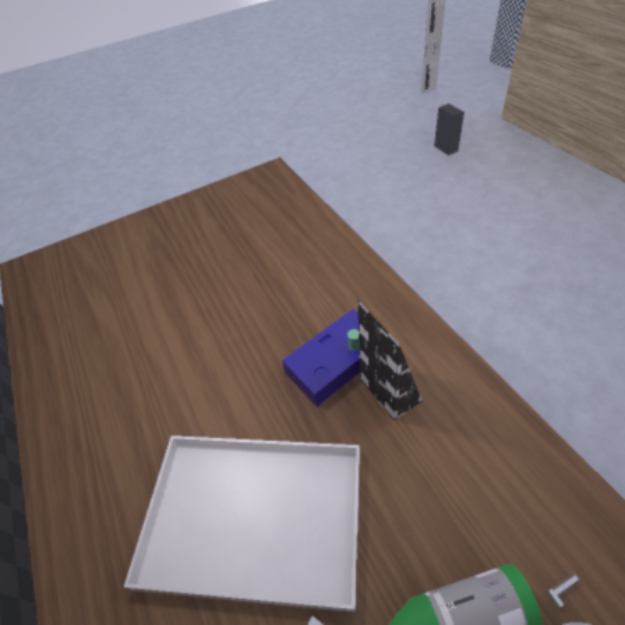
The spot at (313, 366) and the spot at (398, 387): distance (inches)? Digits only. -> 5.5
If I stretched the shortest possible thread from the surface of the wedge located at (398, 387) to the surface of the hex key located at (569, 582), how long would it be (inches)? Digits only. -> 9.6
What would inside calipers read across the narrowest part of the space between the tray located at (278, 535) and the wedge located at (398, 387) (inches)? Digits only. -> 2.6
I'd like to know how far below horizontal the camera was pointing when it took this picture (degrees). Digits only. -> 51
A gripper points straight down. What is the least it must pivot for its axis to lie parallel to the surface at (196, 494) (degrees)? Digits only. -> 90
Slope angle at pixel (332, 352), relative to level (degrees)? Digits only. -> 0
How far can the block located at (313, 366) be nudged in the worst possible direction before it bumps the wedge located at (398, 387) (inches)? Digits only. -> 0.3
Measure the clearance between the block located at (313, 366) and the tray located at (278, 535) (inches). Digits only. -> 2.4
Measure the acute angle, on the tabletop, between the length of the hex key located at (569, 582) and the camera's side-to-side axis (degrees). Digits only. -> 26
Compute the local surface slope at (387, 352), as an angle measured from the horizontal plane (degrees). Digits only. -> 90
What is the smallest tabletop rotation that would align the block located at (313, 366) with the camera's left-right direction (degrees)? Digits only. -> 39
